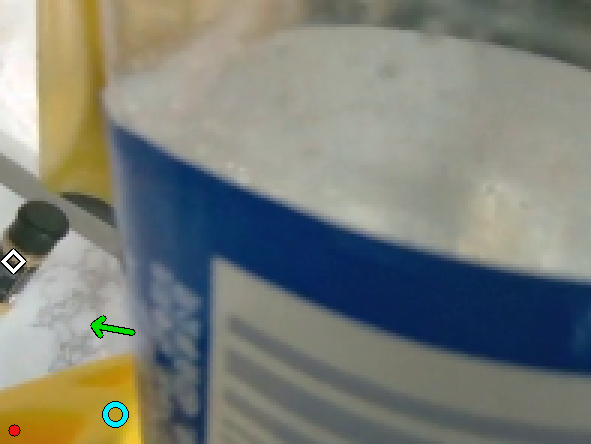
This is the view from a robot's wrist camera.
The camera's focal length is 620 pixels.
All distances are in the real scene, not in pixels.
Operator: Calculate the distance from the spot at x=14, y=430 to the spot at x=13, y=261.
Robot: Around 475 millimeters, point to point.
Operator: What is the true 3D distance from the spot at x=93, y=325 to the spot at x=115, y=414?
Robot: Best guess: 561 millimeters.
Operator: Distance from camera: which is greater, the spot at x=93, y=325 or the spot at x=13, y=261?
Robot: The spot at x=93, y=325 is further.
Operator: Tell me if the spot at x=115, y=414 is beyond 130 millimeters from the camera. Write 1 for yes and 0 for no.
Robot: 0
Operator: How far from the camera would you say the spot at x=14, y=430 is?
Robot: That's 73 millimeters.
